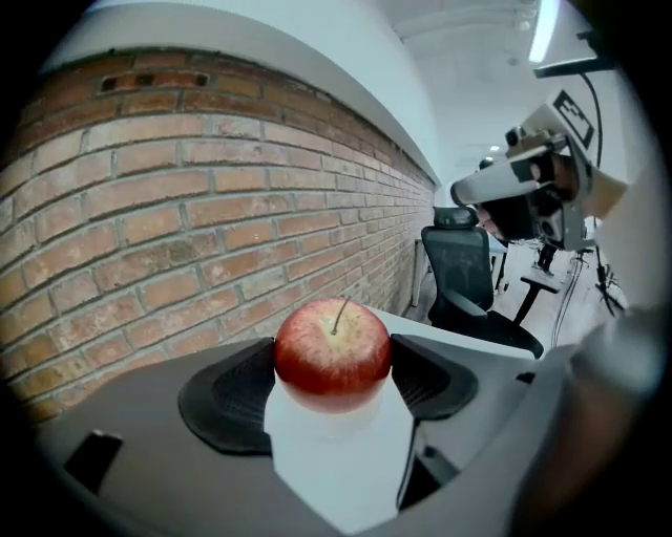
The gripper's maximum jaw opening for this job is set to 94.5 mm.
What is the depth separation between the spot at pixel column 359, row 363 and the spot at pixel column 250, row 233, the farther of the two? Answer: Roughly 240 mm
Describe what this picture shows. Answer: A wrist or hand-held camera view shows a red apple between two black gripper jaws, with a brick wall on the left and a black office chair and another gripper-like device on the right.
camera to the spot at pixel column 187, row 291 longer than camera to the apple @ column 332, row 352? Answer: Yes
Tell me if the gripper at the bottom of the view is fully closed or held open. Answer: The gripper is held open, with its jaws apart on either side of a fruit.
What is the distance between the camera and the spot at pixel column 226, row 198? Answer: Roughly 256 mm
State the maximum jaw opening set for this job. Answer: The maximum jaw opening is set to 94.5 mm.
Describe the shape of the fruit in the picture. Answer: The fruit is roughly round.
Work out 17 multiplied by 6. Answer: 17 multiplied by 6 is 102.
